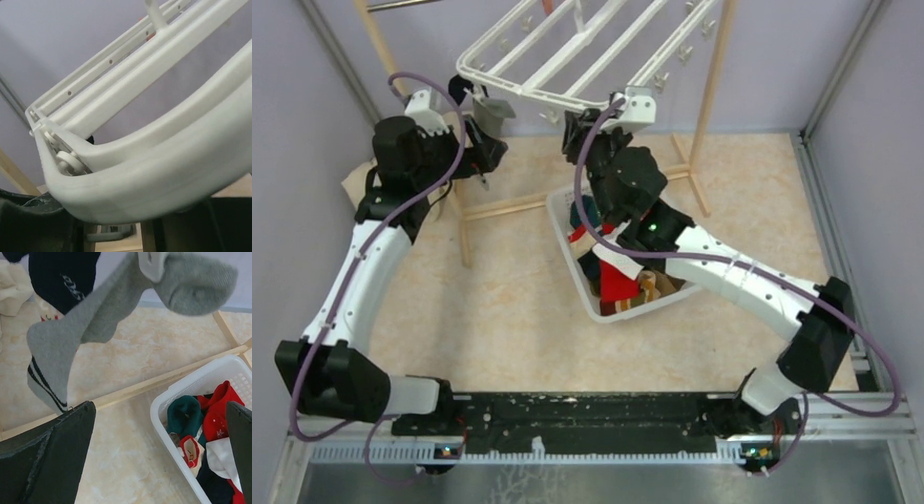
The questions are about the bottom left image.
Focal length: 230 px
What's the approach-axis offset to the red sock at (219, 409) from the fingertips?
0.167 meters in the pointing direction.
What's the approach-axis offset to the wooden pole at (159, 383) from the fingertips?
0.233 meters in the pointing direction.
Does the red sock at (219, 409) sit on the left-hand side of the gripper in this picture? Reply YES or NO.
NO.
